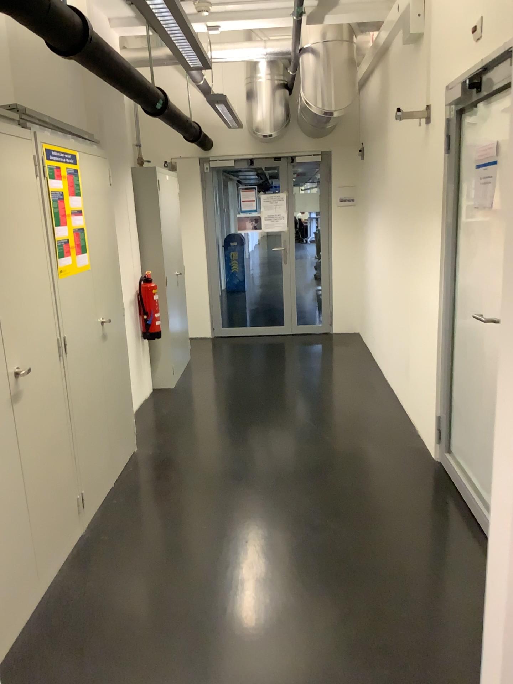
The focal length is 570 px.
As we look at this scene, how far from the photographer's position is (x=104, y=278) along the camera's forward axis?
3.32 m

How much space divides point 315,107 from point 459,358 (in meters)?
2.72

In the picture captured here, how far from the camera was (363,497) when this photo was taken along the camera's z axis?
305 cm

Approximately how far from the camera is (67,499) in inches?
103

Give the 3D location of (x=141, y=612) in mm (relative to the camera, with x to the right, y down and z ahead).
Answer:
(-448, 1094, 2244)

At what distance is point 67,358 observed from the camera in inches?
106

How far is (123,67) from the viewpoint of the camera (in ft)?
9.15

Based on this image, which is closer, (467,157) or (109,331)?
(467,157)

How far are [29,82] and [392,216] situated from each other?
2721 millimetres

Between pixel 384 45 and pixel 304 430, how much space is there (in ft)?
8.86

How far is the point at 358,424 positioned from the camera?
404 cm

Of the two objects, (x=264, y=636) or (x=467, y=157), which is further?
(x=467, y=157)

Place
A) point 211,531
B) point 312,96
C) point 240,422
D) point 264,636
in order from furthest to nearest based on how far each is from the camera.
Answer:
1. point 312,96
2. point 240,422
3. point 211,531
4. point 264,636

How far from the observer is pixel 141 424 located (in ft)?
13.7

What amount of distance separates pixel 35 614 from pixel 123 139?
311 centimetres

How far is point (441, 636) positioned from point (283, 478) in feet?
4.50

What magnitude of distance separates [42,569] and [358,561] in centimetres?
135

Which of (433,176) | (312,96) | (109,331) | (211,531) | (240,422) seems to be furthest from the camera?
(312,96)

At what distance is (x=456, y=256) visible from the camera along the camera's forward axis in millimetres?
3002

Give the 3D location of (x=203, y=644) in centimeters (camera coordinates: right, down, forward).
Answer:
(-19, 112, 206)

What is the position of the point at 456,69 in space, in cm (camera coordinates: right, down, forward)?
(94, -123, 264)

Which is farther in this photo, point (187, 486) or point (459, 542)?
point (187, 486)

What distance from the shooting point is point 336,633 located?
209cm
